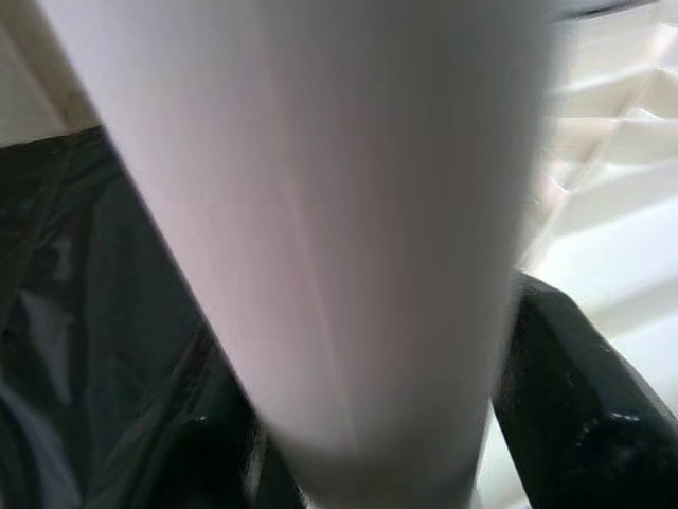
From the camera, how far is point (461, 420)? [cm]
About 6.2 cm
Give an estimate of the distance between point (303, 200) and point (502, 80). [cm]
About 2.4 cm
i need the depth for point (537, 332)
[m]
About 0.067 m
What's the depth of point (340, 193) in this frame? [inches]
About 1.9 in
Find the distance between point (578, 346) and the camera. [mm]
About 62 mm
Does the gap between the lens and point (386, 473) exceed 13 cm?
No
